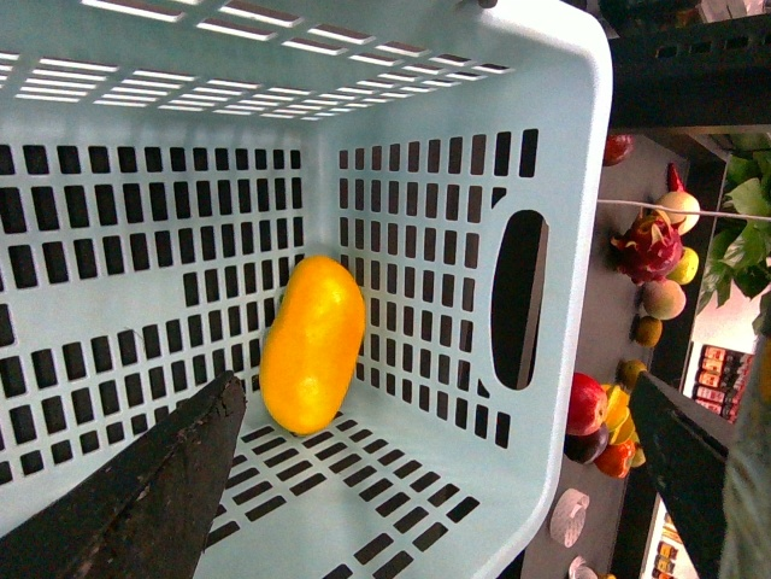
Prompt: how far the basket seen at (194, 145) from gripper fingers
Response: It measures 246 millimetres.

